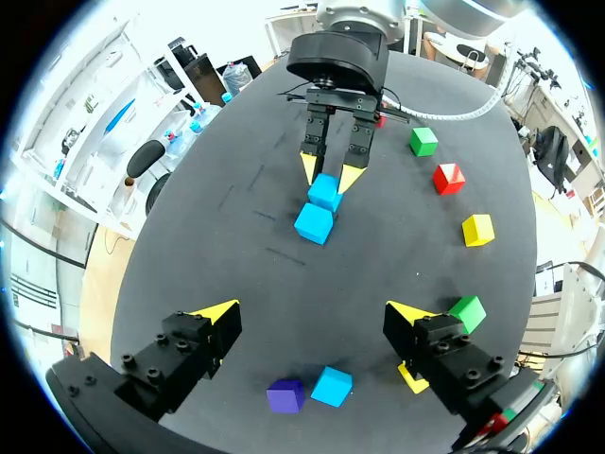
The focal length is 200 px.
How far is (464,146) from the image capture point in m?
0.24

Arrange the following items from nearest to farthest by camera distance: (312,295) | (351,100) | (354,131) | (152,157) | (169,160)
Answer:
1. (351,100)
2. (354,131)
3. (312,295)
4. (152,157)
5. (169,160)

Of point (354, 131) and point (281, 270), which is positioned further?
point (281, 270)

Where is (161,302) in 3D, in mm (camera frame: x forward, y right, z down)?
(233, -239, 112)

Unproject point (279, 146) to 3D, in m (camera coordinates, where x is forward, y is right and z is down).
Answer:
(0.290, -0.051, -0.133)

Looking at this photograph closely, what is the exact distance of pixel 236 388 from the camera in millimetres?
178

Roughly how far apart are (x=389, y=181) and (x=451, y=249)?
116mm

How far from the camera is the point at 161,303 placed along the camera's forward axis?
233mm

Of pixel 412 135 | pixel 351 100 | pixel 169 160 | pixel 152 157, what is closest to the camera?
pixel 351 100

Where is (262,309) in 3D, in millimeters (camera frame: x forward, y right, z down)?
(210, -57, 90)

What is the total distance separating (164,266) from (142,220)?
1.30 metres

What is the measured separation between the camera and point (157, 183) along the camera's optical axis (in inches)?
35.59

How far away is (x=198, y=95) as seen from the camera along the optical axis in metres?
1.06

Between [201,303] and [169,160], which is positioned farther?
[169,160]

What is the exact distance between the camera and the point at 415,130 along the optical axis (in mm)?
224

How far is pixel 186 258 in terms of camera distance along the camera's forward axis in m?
0.25

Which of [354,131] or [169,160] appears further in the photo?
[169,160]

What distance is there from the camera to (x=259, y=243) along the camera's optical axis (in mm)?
238

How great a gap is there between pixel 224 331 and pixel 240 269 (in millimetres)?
159

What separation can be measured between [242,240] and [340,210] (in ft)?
0.42

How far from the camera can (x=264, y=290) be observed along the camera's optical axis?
217 millimetres

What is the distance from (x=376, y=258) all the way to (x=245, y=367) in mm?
202

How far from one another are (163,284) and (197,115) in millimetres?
1283
